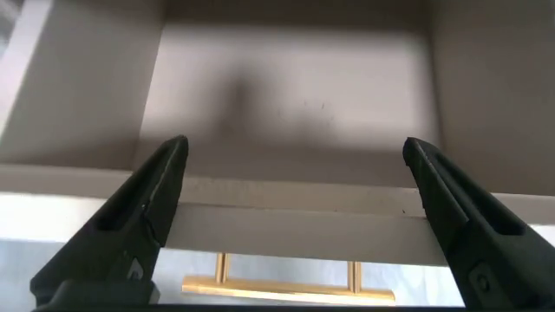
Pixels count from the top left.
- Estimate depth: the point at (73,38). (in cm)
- Looks like 21.2 cm.
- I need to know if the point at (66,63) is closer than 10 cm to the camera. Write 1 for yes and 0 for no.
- 0
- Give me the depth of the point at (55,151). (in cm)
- 19.2 cm from the camera.
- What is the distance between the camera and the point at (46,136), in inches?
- That's 7.3 in.
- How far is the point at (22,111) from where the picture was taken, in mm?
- Roughly 172 mm.
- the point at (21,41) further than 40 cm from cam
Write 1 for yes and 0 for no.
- 0
